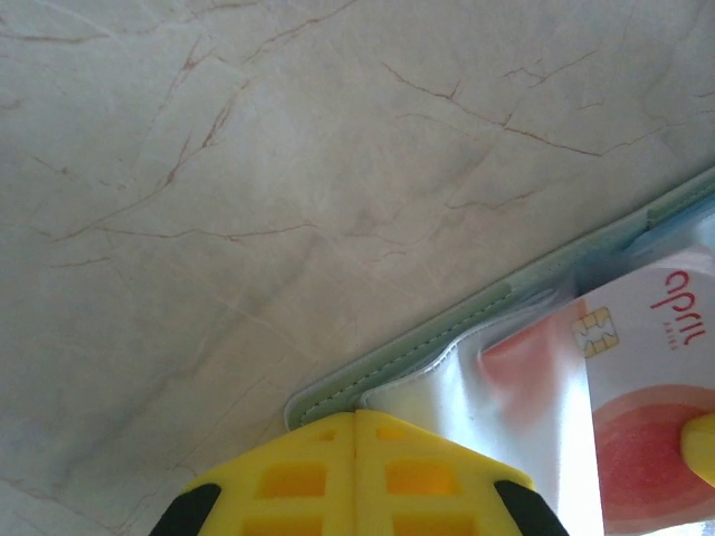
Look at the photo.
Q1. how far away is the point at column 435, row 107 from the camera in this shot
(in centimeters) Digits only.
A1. 8.8

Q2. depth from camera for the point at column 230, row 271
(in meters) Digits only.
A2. 0.080

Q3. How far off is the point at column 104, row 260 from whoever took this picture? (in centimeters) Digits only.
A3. 7.2

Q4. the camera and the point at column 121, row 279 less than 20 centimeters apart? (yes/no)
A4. yes

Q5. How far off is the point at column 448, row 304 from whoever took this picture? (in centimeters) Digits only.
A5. 9.9

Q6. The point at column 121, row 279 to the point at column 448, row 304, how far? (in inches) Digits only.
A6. 2.6

